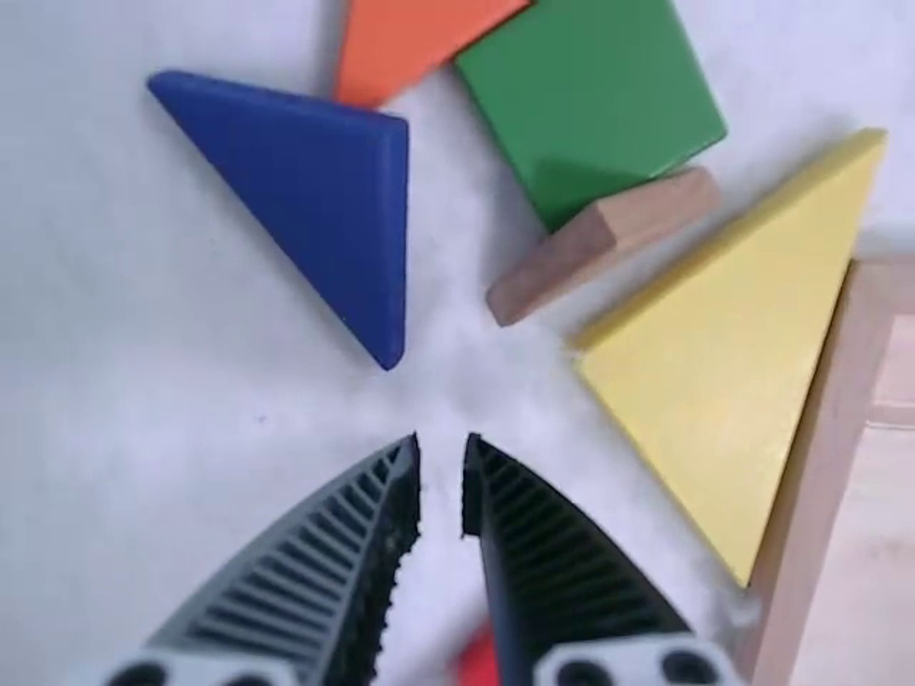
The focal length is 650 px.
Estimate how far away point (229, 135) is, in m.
0.108
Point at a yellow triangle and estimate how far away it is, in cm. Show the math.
Pixel: (729, 358)
Endpoints: (625, 298), (817, 359)
Span in the image = √((817 − 625)² + (359 − 298)²) = 201 px
True span ≈ 3.6 cm
Distance from the camera = focal length × true span / span in the image = 650 × 3.6 / 201 = 11.6 cm
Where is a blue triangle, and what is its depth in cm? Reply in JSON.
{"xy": [308, 195], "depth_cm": 10.9}
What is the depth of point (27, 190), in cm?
11.8
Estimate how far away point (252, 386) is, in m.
0.132
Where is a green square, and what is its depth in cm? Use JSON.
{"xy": [592, 93], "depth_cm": 10.8}
